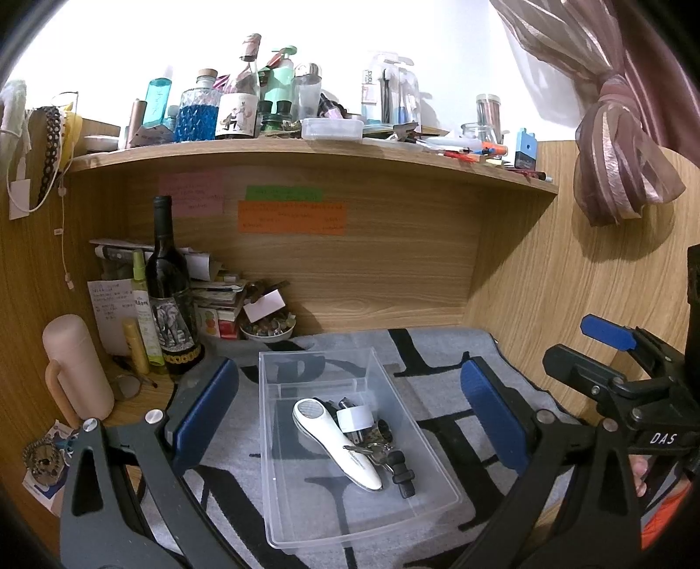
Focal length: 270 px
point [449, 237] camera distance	560 mm.
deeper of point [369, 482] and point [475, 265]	Point [475, 265].
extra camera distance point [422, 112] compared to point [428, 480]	266 mm.
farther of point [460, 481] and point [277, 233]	Point [277, 233].
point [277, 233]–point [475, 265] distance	448 mm.
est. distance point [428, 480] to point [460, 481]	69 mm.
